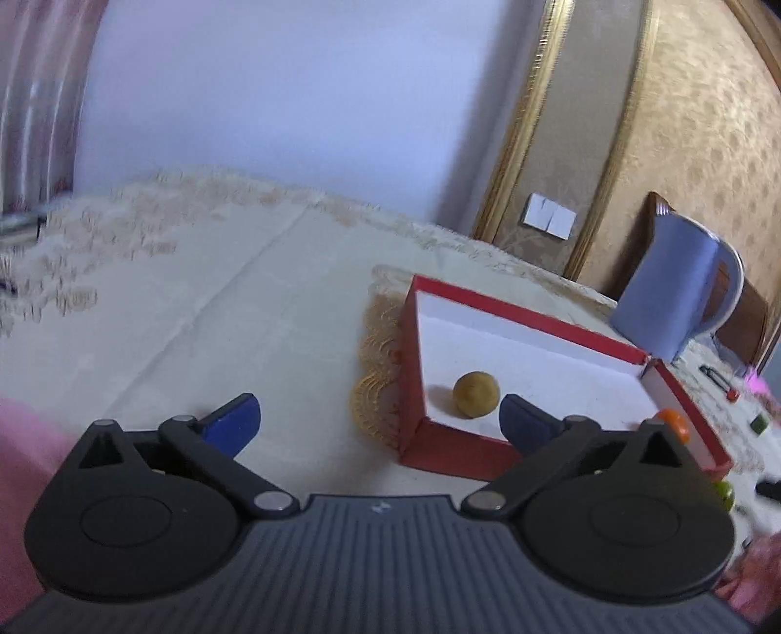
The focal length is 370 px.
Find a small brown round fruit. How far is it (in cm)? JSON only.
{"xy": [476, 392], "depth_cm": 21.3}
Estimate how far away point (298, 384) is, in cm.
20.4
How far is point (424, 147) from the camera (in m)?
0.91
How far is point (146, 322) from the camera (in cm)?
20.2
